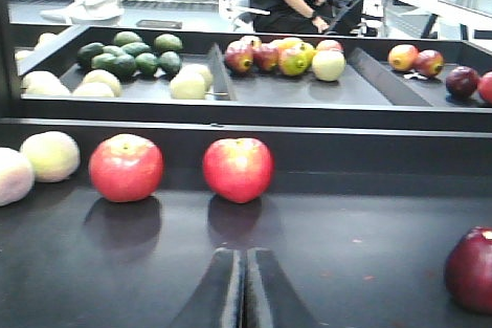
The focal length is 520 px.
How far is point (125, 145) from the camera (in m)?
0.72
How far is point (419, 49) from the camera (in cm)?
160.5
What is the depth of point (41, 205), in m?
0.71
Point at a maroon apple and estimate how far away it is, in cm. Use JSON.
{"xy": [485, 270], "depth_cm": 50.8}
